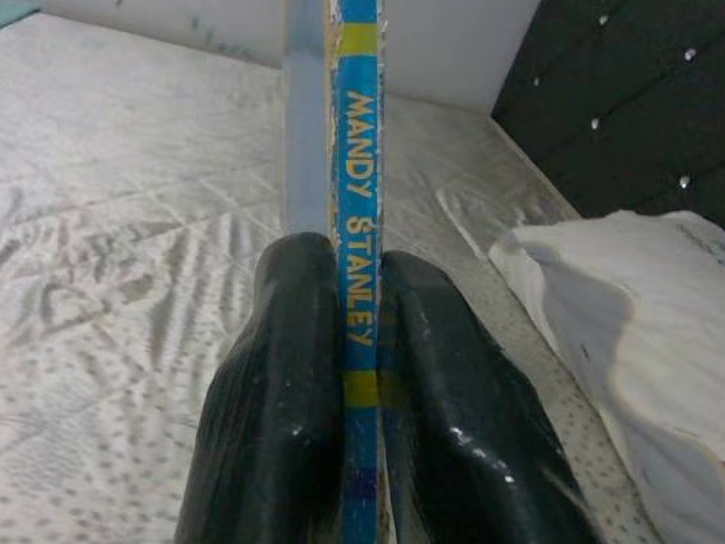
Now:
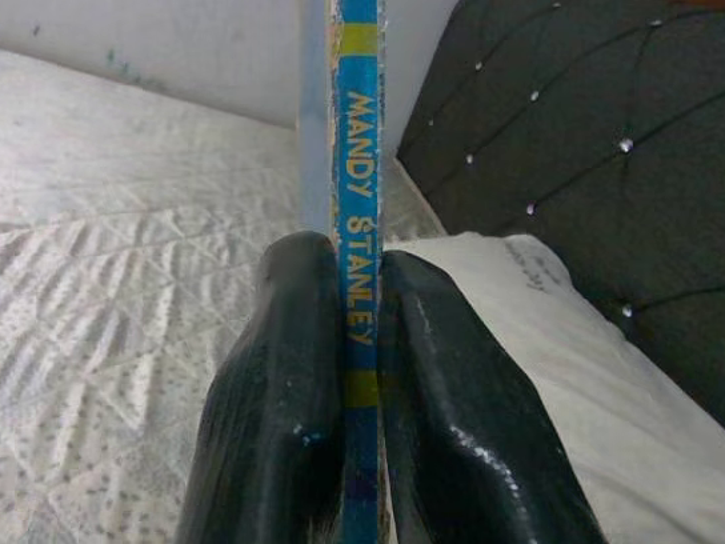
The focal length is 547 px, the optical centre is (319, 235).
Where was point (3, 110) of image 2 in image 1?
[111, 93]
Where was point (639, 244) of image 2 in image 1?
out of view
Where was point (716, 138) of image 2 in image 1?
out of view
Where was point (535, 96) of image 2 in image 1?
[690, 55]
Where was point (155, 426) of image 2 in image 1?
hidden
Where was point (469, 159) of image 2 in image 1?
[595, 124]
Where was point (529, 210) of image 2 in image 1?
[683, 182]
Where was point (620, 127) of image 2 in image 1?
out of view
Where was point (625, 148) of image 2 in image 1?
out of view
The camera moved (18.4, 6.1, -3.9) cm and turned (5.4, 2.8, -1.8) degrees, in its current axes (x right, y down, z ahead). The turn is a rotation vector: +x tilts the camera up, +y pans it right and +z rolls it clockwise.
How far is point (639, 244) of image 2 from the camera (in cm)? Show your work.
Match in image 1: out of view, so can't triangulate
Depth: about 73.6 cm
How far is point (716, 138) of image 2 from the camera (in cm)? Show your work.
Match in image 1: out of view, so can't triangulate
Depth: about 67.0 cm
